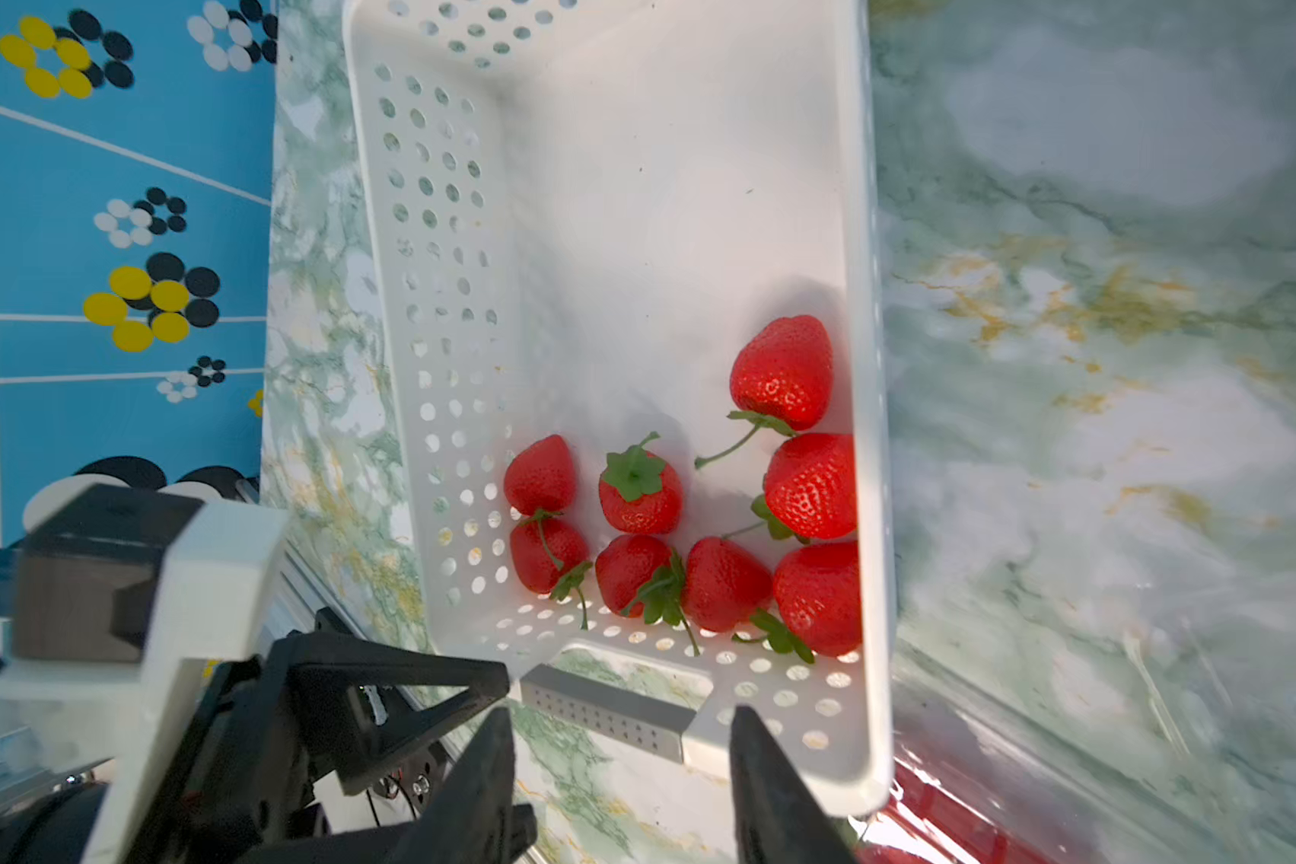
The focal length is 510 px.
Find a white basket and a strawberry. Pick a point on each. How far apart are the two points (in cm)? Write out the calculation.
White basket: at (616, 158), depth ~ 24.8 cm
Strawberry: at (641, 498), depth ~ 23.6 cm
Difference across the image ~ 15.3 cm
Depth difference = 24.8 - 23.6 = 1.2 cm
Total distance = sqrt(difference across the image**2 + depth difference**2) = sqrt(15.3**2 + 1.2**2) = 15.3 cm
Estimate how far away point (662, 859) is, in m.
0.30
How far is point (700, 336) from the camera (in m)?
0.23
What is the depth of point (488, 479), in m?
0.28
